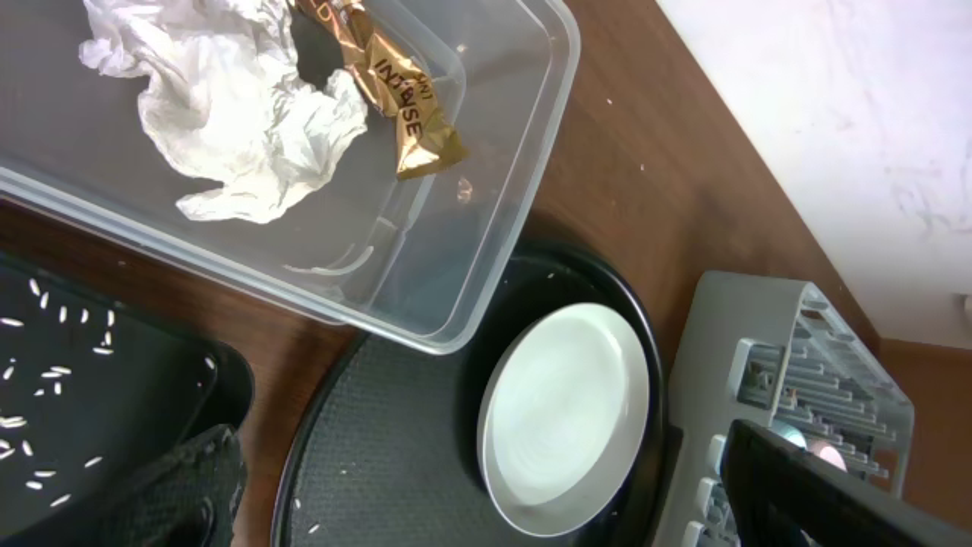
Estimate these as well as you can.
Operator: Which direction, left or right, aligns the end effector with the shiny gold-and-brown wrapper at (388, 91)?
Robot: Pretty sure it's left.
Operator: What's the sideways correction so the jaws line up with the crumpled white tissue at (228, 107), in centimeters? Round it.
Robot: Best guess: 12 cm left.
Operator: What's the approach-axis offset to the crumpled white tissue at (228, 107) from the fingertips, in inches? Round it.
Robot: 6 in in the pointing direction.
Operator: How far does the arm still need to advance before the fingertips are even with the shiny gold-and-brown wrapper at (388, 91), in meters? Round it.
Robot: Around 0.22 m forward.
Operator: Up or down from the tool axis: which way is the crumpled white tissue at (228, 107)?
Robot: It's up.
